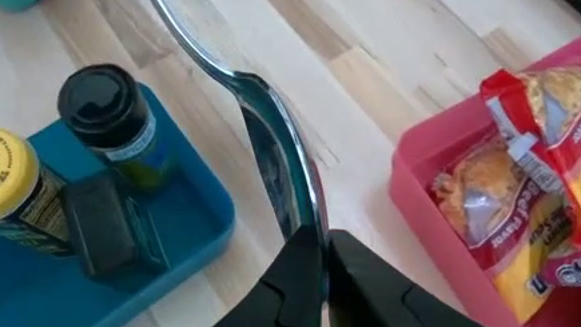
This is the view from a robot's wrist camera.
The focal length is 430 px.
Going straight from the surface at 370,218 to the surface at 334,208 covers 2.8 centimetres.
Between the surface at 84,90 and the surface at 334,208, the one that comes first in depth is the surface at 84,90.
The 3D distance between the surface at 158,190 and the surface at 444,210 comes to 20.0 centimetres.
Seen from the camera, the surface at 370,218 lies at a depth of 32.4 centimetres.
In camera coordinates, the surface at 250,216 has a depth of 32.2 centimetres.
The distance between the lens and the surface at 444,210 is 27.9 centimetres.
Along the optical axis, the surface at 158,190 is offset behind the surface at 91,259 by 9.5 centimetres.
